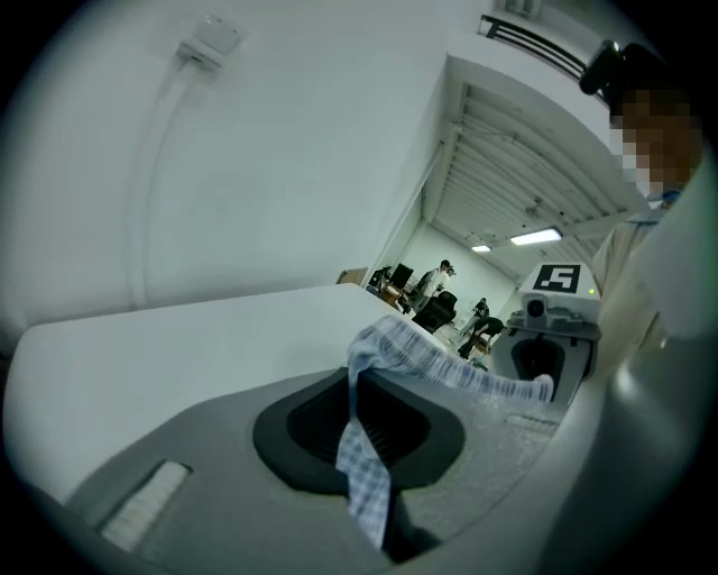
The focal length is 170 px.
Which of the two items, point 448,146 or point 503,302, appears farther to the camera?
point 503,302

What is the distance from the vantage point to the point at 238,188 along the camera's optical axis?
0.31 metres

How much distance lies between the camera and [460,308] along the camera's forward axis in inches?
183.72

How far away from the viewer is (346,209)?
77.7 centimetres

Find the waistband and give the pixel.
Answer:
(450, 365)

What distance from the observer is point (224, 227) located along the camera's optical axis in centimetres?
33.5

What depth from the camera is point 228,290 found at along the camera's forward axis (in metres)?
0.43

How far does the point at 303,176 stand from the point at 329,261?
515 mm

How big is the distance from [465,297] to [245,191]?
18.543 ft

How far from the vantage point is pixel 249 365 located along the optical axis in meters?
0.26

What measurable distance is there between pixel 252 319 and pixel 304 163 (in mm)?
449

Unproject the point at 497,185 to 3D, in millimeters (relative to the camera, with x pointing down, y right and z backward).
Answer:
(-1451, 2085, -1837)

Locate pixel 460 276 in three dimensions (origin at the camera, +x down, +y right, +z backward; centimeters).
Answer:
(-24.6, 319.6, -465.8)

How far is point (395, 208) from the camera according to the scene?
148.6cm

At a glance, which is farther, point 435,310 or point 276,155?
point 435,310

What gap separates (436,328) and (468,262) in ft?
11.65

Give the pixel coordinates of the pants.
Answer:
(365,476)

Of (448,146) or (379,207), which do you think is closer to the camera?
(379,207)

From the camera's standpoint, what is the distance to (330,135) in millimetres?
425
